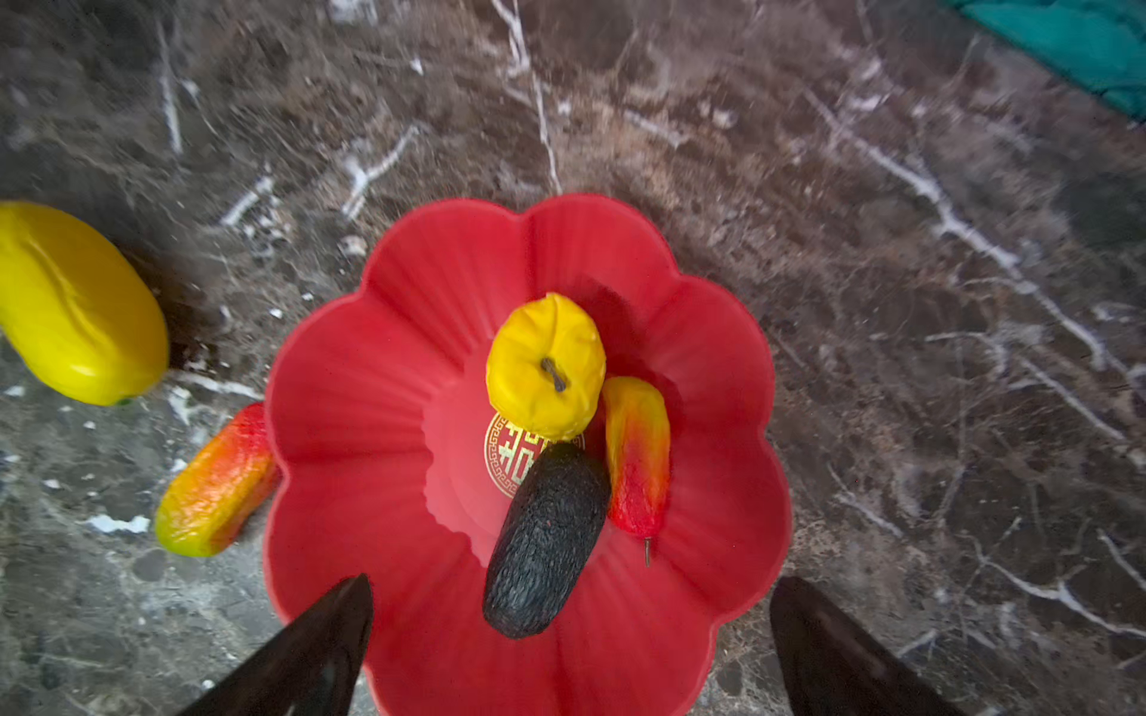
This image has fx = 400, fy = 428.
- the move from the dark oval fruit at x=555, y=520 to the red fruit bowl at x=400, y=456 in camera left/right, up/down, forward/back? Answer in centimeters.
- 8.7 centimetres left; 2.0 centimetres up; 3.6 centimetres forward
- In this gripper camera view, is the bumpy yellow fruit at x=547, y=351 too wide to fit between fingers that open to 10 centimetres? Answer yes or no.
- No
- Compared with the bumpy yellow fruit at x=547, y=351, is the dark oval fruit at x=555, y=520 down or up in the picture?
- Down
- Is a finger opening of 6 centimetres too small for the dark oval fruit at x=555, y=520? Answer yes or no.
- No
